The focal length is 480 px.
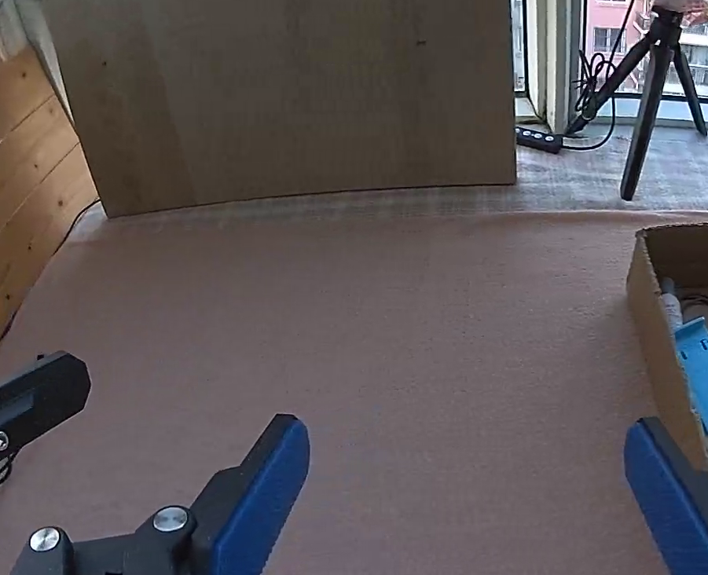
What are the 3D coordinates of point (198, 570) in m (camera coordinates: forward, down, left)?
(0.070, 0.047, 0.029)

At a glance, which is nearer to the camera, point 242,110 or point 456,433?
point 456,433

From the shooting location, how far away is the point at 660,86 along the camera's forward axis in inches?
14.38

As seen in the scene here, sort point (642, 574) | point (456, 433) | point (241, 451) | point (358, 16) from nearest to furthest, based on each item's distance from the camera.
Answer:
point (642, 574) → point (456, 433) → point (241, 451) → point (358, 16)

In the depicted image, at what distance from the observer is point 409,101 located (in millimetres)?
444

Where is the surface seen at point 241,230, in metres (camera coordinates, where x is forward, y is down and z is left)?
(0.524, -0.061, 0.125)

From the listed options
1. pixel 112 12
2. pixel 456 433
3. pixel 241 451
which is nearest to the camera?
pixel 456 433

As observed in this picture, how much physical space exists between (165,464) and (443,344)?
0.240m

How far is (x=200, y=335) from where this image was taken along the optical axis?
1.408 ft

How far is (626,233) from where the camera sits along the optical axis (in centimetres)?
38.1

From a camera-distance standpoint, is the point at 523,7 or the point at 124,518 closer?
the point at 124,518

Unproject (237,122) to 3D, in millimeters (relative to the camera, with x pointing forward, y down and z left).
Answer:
(504, -177, 134)

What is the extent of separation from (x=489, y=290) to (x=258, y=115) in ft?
1.003

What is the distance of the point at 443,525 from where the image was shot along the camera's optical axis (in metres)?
0.266

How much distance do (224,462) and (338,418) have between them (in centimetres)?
9.4

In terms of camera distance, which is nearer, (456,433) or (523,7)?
(456,433)

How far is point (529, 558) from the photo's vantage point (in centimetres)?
23.6

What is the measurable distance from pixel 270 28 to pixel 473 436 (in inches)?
16.24

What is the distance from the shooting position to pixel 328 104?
46.8 centimetres

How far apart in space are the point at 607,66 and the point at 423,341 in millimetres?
351

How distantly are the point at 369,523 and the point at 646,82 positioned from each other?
1.471ft

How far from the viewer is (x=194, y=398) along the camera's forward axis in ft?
1.255

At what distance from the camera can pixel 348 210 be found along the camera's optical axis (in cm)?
49.8
